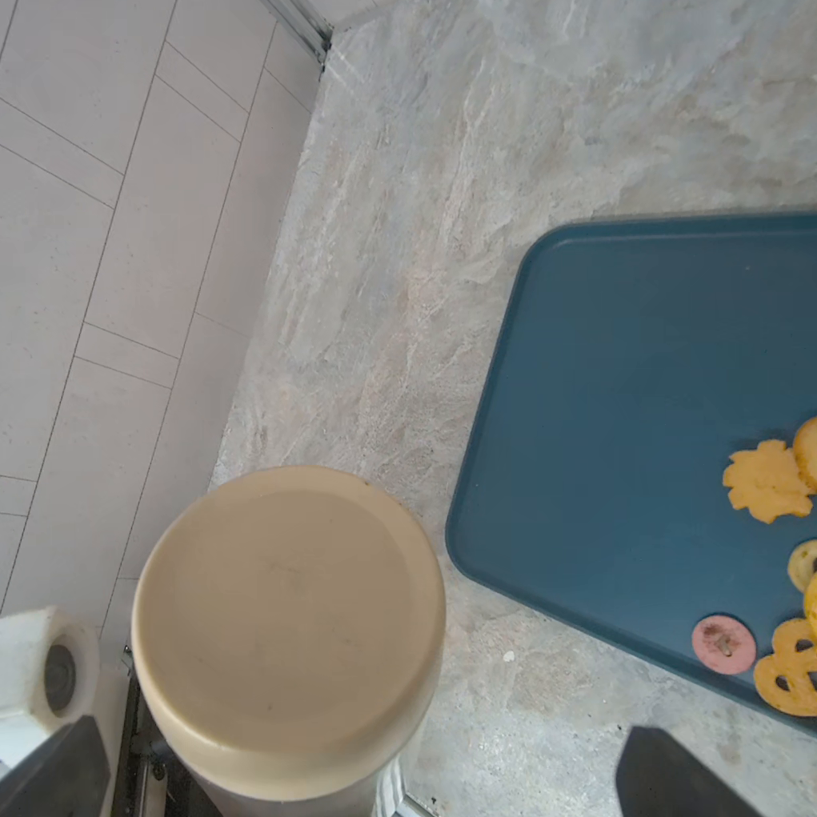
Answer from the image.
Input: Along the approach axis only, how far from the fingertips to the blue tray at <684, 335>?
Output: About 29.5 centimetres.
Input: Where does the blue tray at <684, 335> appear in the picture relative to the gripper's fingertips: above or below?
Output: Above.
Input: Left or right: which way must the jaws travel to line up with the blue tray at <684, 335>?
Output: Right.
